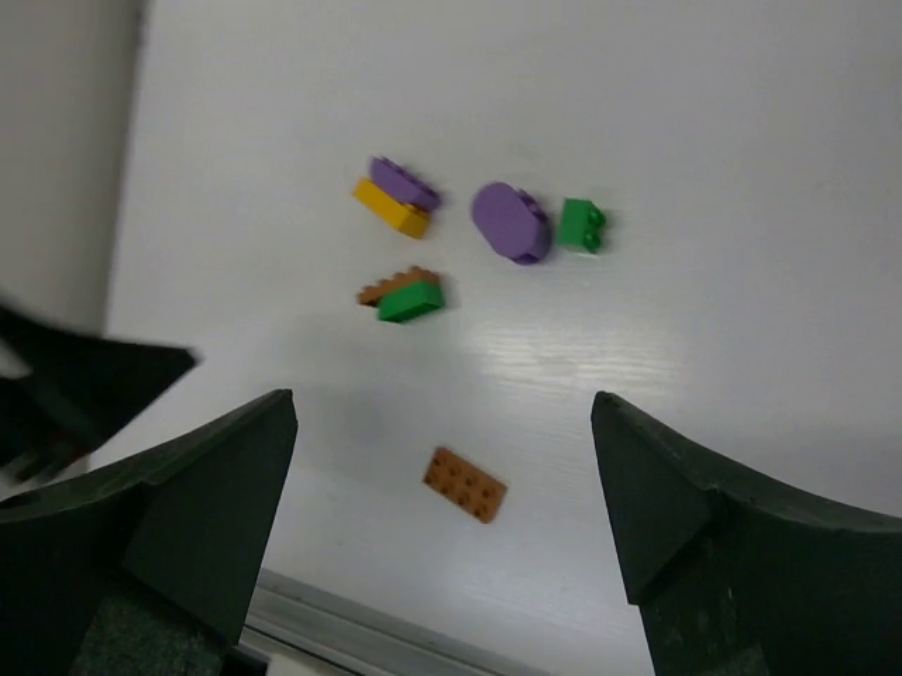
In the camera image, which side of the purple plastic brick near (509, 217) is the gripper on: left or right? left
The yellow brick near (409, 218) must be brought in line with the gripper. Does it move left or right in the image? right
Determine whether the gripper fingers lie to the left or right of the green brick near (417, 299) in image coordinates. right
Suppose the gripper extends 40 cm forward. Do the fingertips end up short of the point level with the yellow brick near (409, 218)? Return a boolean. False
